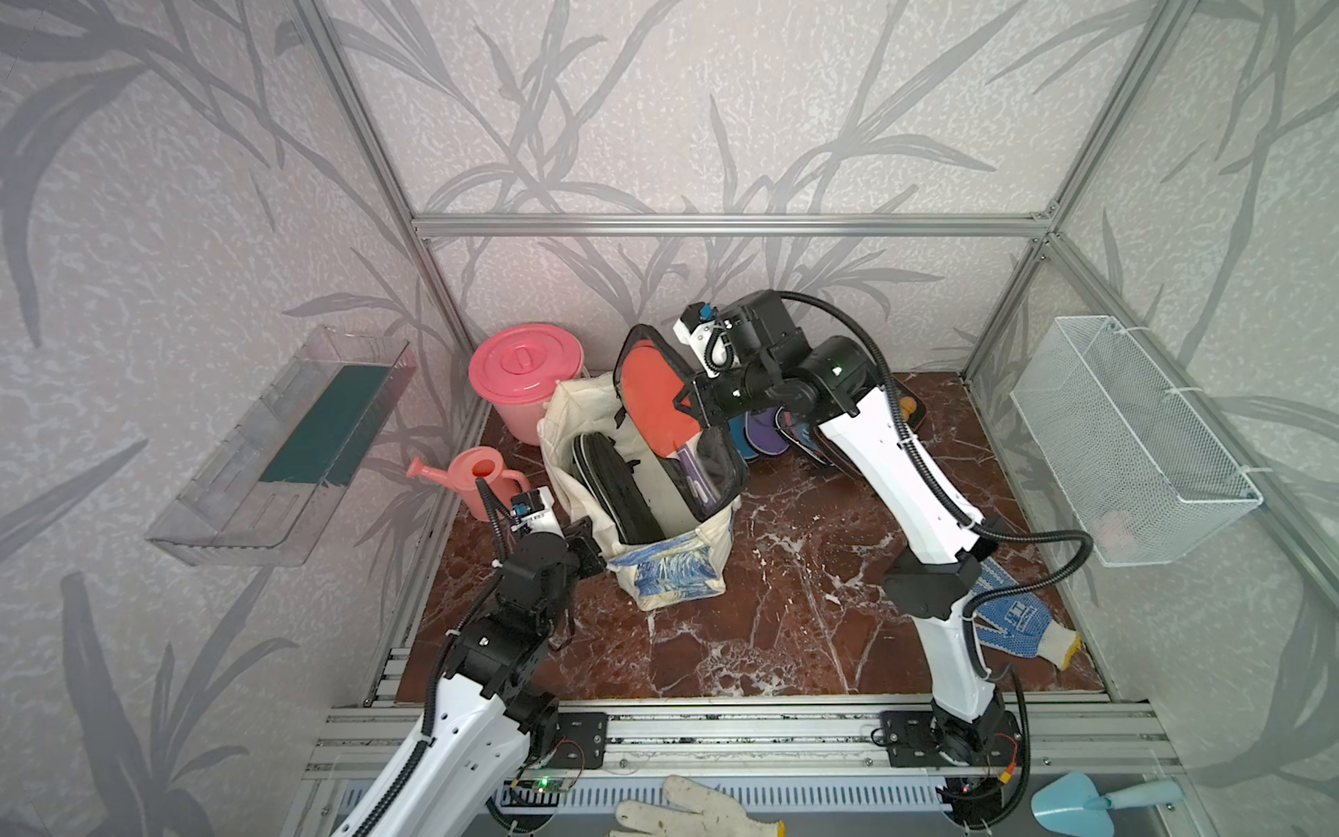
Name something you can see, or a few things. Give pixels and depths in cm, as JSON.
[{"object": "aluminium cage frame", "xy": [473, 386], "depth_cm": 96.6}, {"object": "pink bucket with lid", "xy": [507, 365], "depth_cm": 98.9}]
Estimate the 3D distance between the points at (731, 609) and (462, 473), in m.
0.532
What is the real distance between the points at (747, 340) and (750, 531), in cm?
52.5
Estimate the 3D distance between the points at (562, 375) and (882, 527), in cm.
67.6
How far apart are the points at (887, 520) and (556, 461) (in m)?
0.625
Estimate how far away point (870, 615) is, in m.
0.872
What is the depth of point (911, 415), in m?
1.126
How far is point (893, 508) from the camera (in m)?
0.520
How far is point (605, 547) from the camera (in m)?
0.765
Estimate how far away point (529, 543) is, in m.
0.589
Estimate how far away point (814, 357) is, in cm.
50.3
